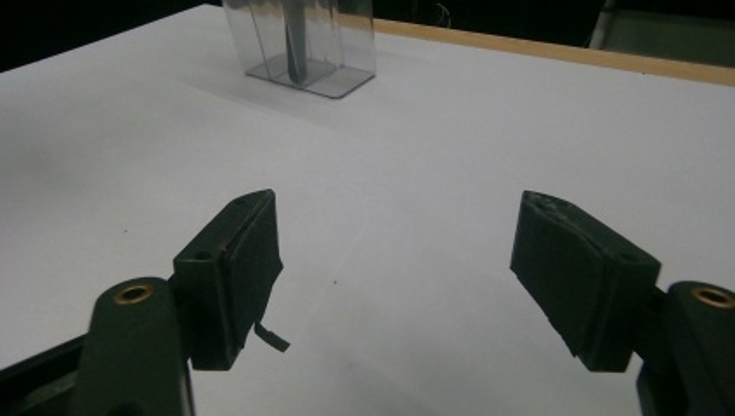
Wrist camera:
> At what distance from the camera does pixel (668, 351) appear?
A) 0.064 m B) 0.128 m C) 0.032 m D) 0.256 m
A
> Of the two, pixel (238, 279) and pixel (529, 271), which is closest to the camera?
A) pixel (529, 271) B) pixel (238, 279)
B
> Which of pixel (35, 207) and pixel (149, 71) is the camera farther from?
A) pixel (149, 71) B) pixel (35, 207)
A
